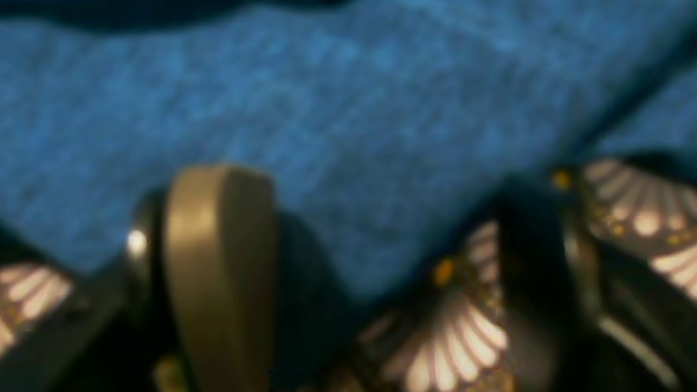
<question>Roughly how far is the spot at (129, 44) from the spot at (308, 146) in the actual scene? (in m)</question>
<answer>It comes to 0.046 m.</answer>
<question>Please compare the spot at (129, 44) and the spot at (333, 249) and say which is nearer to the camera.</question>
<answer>That's the spot at (333, 249).</answer>
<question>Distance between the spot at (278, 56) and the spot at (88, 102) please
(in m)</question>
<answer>Approximately 0.041 m.</answer>
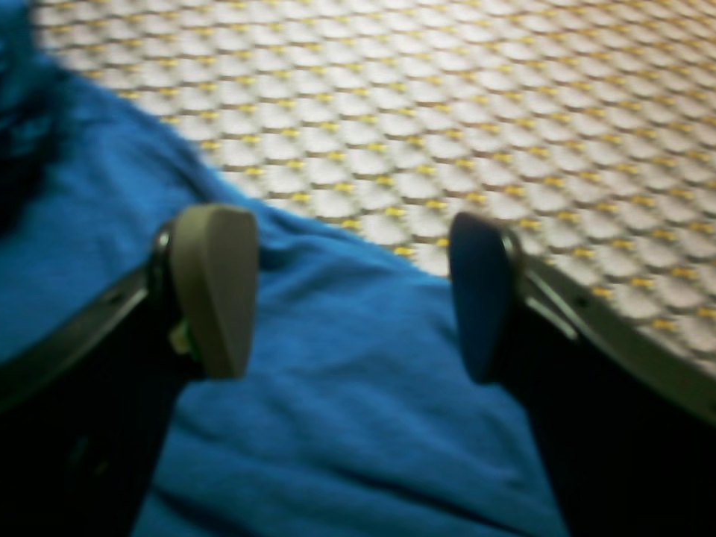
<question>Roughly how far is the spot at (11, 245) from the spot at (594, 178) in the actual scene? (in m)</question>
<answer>It comes to 0.368 m.</answer>
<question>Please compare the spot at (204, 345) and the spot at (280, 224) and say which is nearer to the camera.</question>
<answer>That's the spot at (204, 345).</answer>
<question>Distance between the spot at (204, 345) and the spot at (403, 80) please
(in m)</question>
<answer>Approximately 0.281 m.</answer>
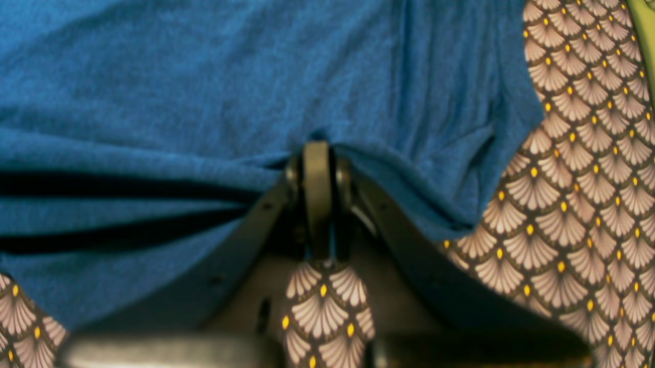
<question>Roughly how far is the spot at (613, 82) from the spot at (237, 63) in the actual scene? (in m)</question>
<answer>It comes to 0.299 m.</answer>
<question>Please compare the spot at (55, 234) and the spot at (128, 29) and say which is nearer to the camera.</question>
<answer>That's the spot at (55, 234).</answer>
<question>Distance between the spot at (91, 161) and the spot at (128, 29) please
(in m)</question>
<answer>Approximately 0.106 m.</answer>
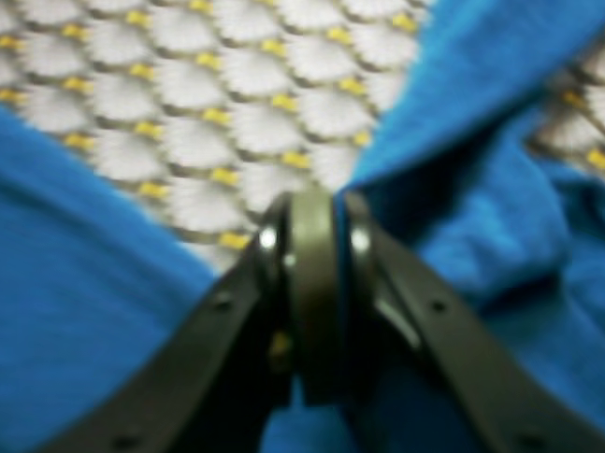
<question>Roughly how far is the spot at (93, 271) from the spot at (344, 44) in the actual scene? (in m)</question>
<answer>It comes to 0.132 m.</answer>
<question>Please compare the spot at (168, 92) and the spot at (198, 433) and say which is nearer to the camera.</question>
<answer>That's the spot at (198, 433).</answer>
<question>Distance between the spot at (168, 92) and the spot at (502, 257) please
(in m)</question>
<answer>Approximately 0.145 m.</answer>
